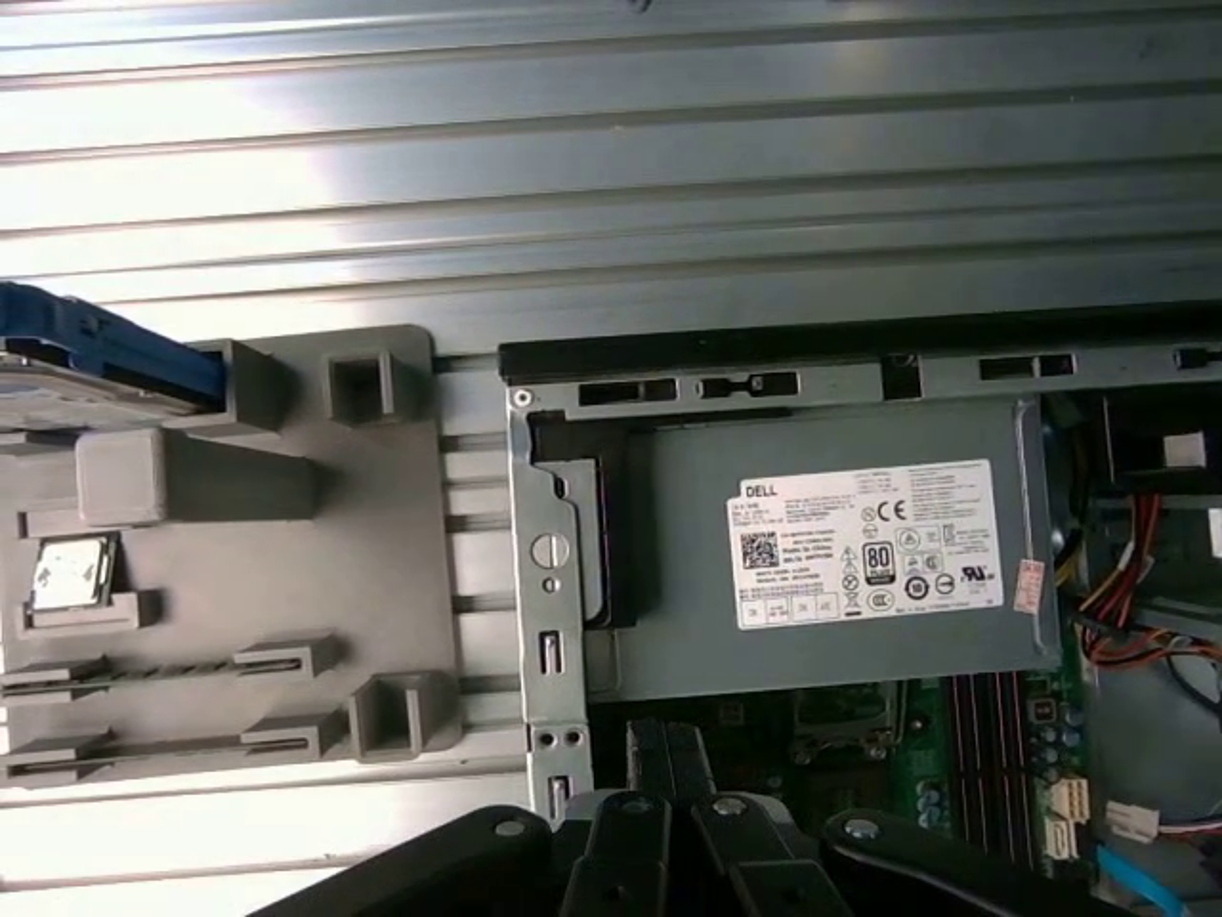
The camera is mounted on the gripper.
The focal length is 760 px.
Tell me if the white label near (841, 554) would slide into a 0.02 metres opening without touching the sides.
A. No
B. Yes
A
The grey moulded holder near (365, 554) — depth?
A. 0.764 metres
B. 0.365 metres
B
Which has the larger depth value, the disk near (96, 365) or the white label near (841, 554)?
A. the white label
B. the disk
B
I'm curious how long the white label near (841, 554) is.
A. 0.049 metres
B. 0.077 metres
B
